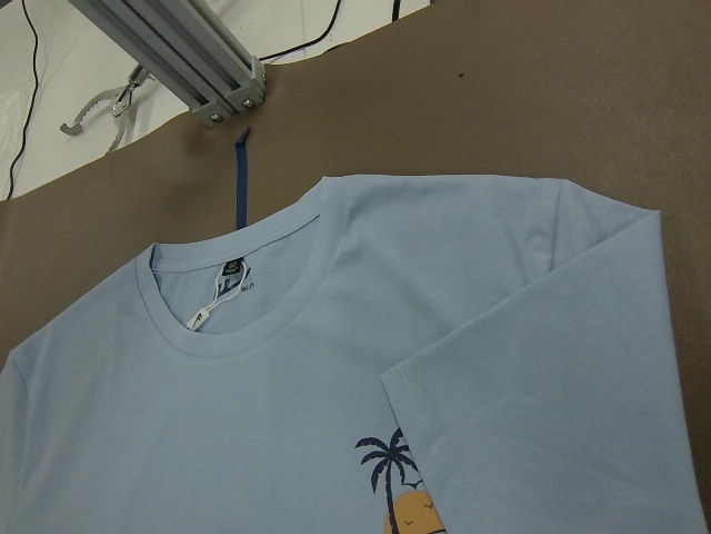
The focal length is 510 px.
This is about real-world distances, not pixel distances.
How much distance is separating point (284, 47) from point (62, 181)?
29.6cm

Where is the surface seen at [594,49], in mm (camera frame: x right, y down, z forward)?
(149, -135, 322)

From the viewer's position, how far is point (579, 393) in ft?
0.825

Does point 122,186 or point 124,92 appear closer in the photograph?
point 122,186

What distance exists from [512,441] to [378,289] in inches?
4.66

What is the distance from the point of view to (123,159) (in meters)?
0.500

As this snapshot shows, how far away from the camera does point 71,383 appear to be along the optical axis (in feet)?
1.367

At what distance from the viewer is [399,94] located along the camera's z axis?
37.8 centimetres

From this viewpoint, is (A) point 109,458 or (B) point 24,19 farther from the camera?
(B) point 24,19

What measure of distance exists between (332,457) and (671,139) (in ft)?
0.853

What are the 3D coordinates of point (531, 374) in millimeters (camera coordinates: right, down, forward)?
(90, 56, 265)

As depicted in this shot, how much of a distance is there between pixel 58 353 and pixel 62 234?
0.126 m

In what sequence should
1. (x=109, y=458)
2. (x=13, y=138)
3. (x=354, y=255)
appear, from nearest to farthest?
(x=354, y=255) < (x=109, y=458) < (x=13, y=138)

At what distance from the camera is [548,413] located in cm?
25.5

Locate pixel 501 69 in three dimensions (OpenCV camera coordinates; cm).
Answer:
(9.8, -13.2, 34.7)

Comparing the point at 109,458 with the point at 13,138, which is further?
the point at 13,138

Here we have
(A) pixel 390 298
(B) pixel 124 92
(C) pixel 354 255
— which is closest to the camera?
(A) pixel 390 298

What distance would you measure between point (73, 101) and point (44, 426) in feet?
1.905

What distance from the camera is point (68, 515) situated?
367mm

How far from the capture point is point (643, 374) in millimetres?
243

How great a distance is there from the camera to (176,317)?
39.5 centimetres

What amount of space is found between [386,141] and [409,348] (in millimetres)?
152

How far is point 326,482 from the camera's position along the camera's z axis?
0.968 ft
